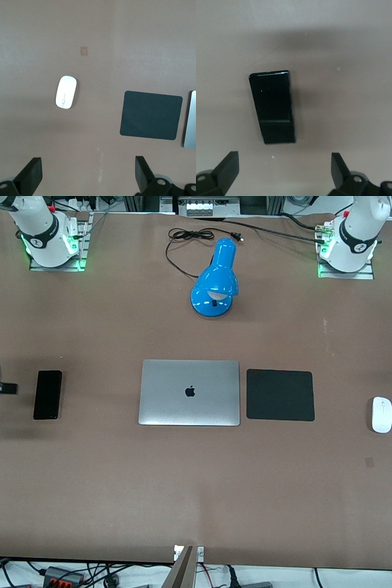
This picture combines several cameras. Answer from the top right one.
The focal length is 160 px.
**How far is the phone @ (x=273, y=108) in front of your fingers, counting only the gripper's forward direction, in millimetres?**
about 149 millimetres

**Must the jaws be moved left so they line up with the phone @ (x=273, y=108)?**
yes

